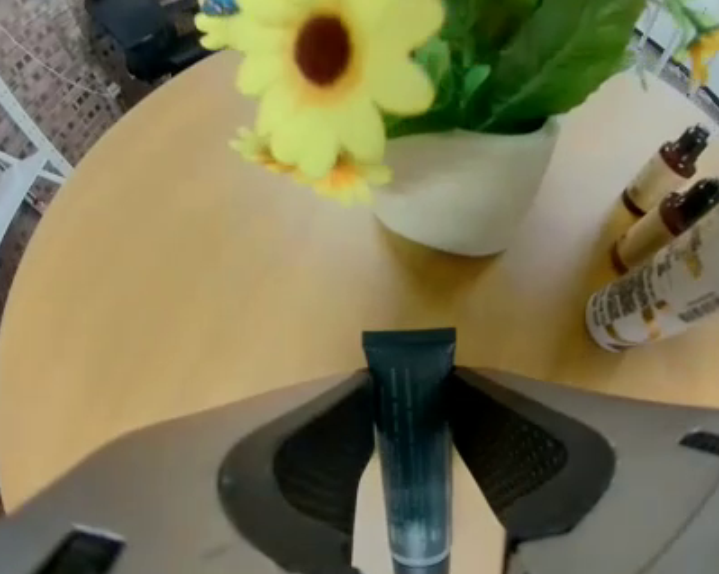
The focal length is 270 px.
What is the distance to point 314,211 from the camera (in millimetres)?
182

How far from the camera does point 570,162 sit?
169 mm

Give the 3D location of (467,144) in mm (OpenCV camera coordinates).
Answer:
(41, -54, 89)

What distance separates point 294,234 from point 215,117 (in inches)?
7.52

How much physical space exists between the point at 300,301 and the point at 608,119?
1.153ft

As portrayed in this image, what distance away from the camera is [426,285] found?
0.154 m

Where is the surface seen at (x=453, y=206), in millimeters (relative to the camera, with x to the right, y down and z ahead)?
(43, -37, 118)

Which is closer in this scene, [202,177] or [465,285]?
[465,285]

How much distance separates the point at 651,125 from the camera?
17.3cm

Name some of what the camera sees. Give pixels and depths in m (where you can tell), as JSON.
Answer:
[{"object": "flower pot", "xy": [465, 195], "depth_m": 0.110}, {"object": "white bottle", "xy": [685, 295]}]

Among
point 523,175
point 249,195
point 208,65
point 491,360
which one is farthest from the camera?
point 208,65

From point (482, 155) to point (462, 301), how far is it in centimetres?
8.2

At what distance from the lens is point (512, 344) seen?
0.135m

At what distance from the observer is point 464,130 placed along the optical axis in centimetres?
8.8

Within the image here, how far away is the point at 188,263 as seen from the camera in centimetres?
18.1

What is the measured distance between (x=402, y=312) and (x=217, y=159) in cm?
20.6

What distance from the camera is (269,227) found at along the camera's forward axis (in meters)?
0.182

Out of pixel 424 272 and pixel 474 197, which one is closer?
pixel 474 197
